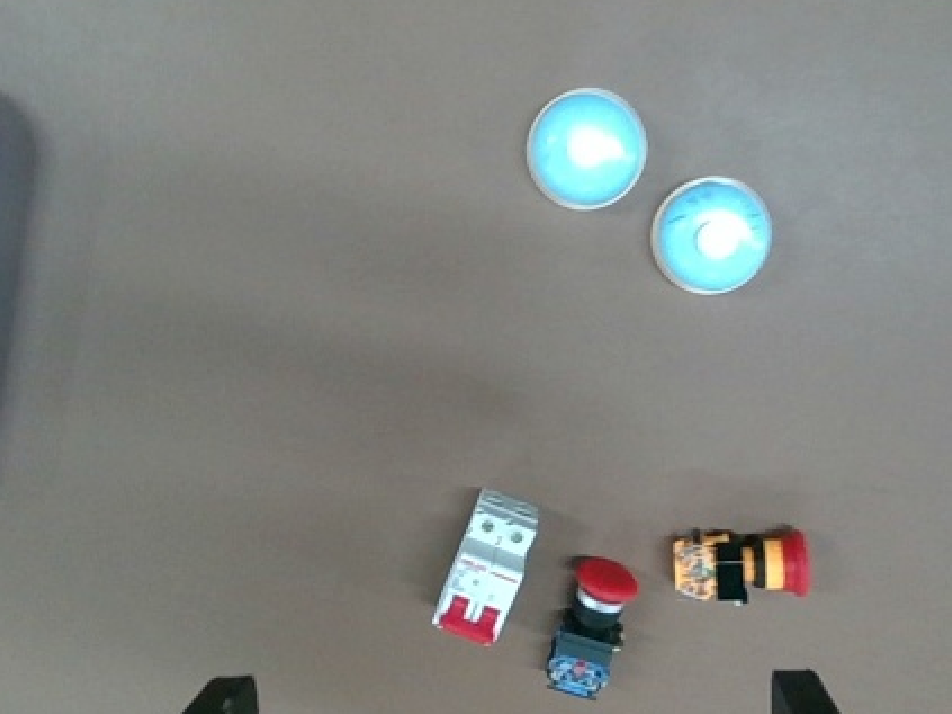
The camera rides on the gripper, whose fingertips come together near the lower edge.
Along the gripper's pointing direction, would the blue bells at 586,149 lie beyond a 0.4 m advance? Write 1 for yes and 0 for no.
0

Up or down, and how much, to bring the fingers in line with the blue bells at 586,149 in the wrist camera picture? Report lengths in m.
Up 0.138 m.

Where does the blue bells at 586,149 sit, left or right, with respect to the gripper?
Right.

